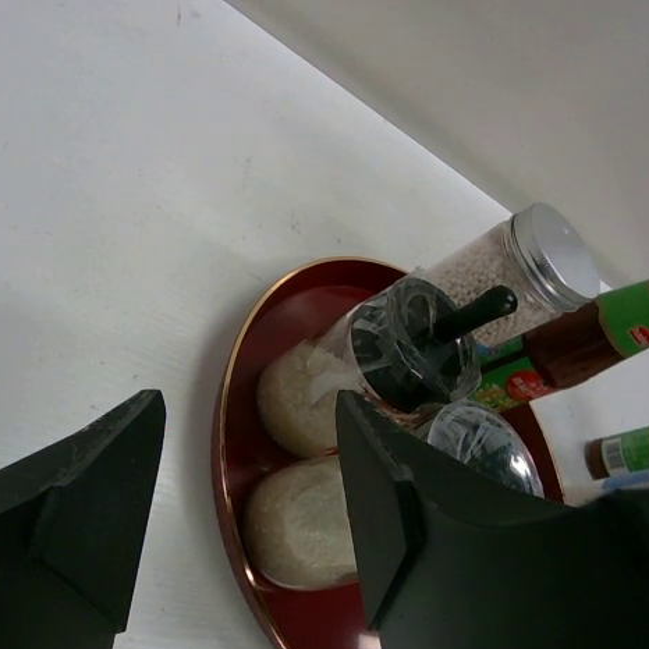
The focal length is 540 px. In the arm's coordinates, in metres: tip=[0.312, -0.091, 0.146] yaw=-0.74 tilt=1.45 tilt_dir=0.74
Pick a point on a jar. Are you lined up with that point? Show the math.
Jar: pixel (534, 254)
Spot straight below the gripper: (87, 504)
Error right in the image ≈ 0.147 m
Error up in the image ≈ 0.107 m
Image right, in the arm's axes = (cos(yaw), sin(yaw)) = (cos(-0.74), sin(-0.74)) = (0.738, -0.674)
Image up, in the arm's axes = (-sin(yaw), cos(yaw)) = (0.674, 0.738)
Move = error right × image right + error up × image up = 0.147 × (0.738, -0.674) + 0.107 × (0.674, 0.738) = (0.181, -0.020) m
New position = tip + move = (0.312, -0.091) + (0.181, -0.020) = (0.493, -0.111) m
Length of the move = √(0.181² + (-0.020)²) = 0.182 m
Lined up (within 0.02 m)? 0.182 ≥ 0.02, so no
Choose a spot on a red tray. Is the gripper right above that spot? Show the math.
Red tray: pixel (318, 630)
Spot straight below the gripper: (87, 504)
Error right in the image ≈ 0.128 m
Error up in the image ≈ -0.047 m
Image right, in the arm's axes = (cos(yaw), sin(yaw)) = (cos(-0.74), sin(-0.74)) = (0.738, -0.674)
Image up, in the arm's axes = (-sin(yaw), cos(yaw)) = (0.674, 0.738)
Move = error right × image right + error up × image up = 0.128 × (0.738, -0.674) + (-0.047) × (0.674, 0.738) = (0.063, -0.121) m
New position = tip + move = (0.312, -0.091) + (0.063, -0.121) = (0.375, -0.212) m
Length of the move = √(0.063² + (-0.121)²) = 0.136 m
Lined up (within 0.02 m)? 0.136 ≥ 0.02, so no
